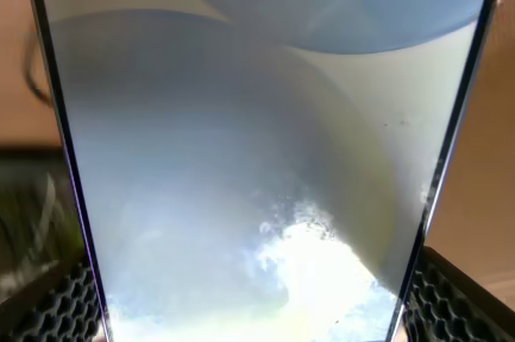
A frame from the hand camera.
### what move, relative to the hand itself, reaches the phone at (261, 42)
I need it in meters. A rough figure will do.
0.00 metres right, 0.06 metres up and 0.01 metres back from the fingertips.

